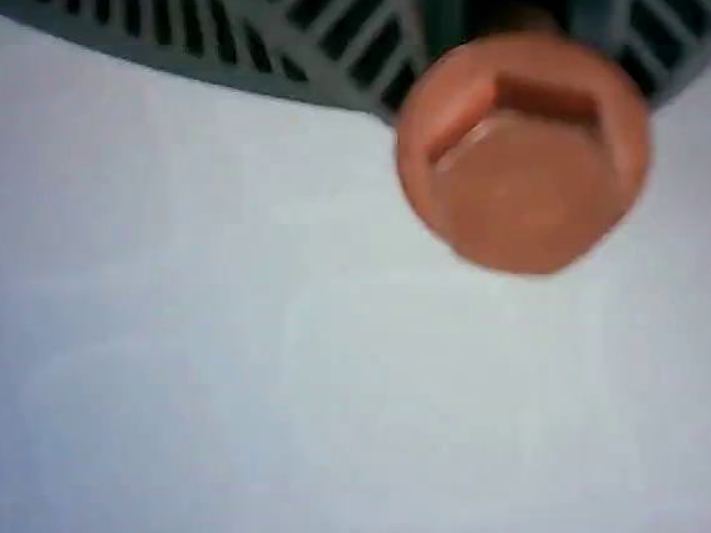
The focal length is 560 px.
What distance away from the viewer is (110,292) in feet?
0.692

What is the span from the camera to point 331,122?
0.777ft

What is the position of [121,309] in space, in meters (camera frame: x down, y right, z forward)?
(0.016, -0.087, 0.211)

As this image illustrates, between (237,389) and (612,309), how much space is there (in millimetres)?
169

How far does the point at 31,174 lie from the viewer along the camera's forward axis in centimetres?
20.8

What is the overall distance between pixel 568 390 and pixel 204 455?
15.4cm

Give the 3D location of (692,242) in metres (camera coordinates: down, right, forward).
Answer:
(-0.012, 0.161, 0.272)

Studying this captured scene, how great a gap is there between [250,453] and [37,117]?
0.149 metres

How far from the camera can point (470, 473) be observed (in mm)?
236

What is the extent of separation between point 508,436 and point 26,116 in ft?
0.747

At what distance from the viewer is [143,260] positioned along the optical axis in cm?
21.5

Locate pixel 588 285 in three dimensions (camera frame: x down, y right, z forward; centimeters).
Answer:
(0.9, 10.5, 25.6)

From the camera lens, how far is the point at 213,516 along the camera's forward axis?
0.693ft

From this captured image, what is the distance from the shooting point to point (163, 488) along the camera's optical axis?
0.208 metres

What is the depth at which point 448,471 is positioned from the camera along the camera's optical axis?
0.766 ft

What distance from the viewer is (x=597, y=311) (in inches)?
10.09

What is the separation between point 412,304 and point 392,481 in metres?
0.071

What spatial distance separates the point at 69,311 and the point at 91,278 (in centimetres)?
1.4
